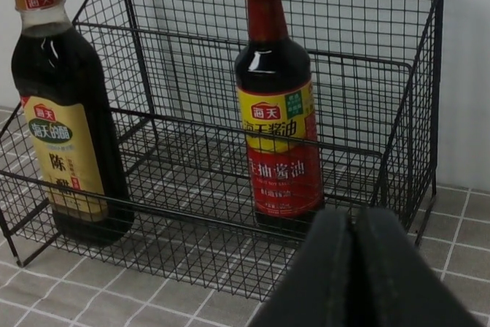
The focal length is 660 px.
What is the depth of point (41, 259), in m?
0.661
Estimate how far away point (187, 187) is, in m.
0.748
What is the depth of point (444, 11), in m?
0.638
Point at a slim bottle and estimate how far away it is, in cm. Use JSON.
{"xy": [57, 63], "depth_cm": 53.1}
